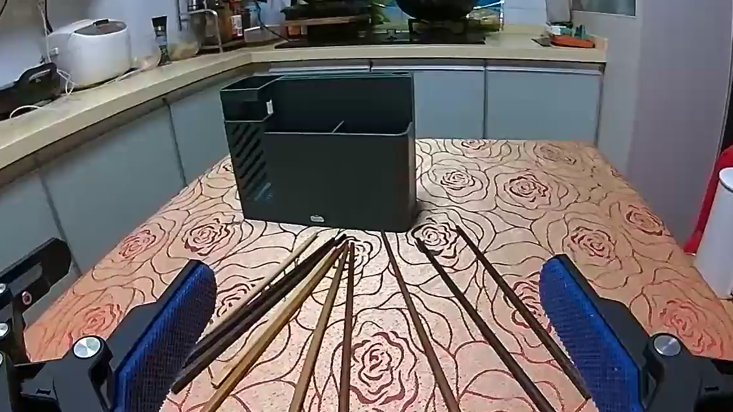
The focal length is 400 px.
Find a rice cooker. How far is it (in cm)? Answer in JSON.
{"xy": [90, 52], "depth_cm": 94.5}
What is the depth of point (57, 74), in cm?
88.0
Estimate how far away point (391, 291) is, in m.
0.339
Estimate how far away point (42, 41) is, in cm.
100.2
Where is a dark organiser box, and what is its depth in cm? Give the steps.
Location: (322, 151)
Edge pixels: (317, 76), (320, 225)
Size in the image = √((320 - 317)² + (225 - 76)²) = 149 px
Actual size ≈ 16.7 cm
Distance from the camera = focal length · actual size / size in the image = 400 · 16.7 / 149 = 44.8 cm
